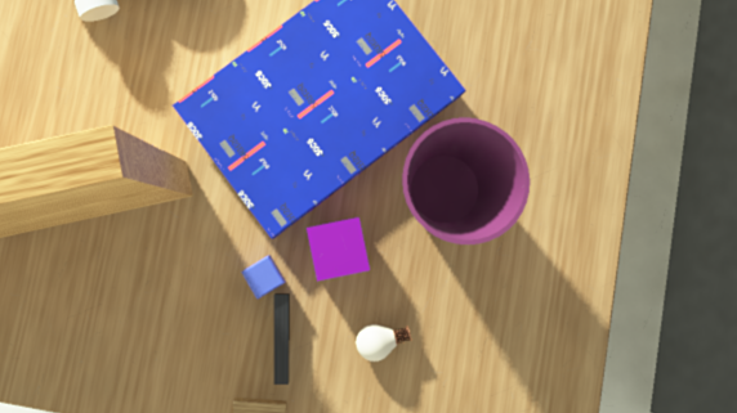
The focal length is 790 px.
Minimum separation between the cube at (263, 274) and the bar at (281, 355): 0.004 m
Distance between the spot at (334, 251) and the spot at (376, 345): 0.076 m
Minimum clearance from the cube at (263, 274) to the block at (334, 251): 0.025 m
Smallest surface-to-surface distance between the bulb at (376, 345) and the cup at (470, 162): 0.076 m
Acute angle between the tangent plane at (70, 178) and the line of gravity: 90°
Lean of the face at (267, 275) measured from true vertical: 90°
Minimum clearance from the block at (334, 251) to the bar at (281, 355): 0.025 m
